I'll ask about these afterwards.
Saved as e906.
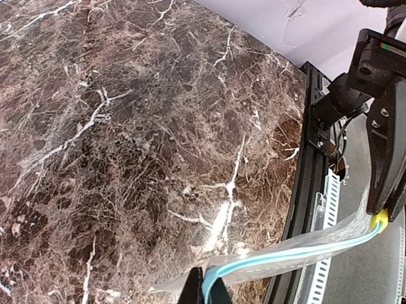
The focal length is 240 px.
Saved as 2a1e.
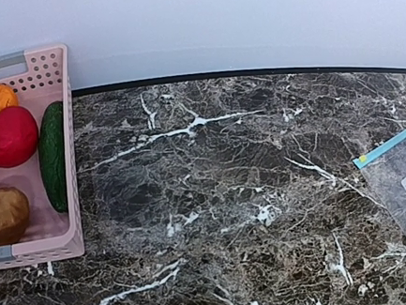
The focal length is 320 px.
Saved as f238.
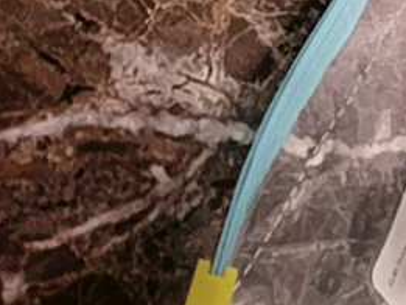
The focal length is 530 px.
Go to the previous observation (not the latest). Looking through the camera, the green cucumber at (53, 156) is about three hundred fifty-four millimetres away.
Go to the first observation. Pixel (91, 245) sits two hundred thirty-seven millimetres from the camera.
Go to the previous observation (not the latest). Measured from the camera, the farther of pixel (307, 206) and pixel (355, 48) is pixel (355, 48).
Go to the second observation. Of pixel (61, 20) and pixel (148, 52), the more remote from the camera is pixel (148, 52).
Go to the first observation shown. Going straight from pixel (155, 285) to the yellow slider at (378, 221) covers two hundred forty millimetres.
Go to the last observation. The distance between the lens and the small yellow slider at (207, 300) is one hundred six millimetres.
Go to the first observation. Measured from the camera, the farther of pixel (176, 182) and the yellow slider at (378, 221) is pixel (176, 182).
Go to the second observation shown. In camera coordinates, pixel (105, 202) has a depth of three hundred seventy-three millimetres.
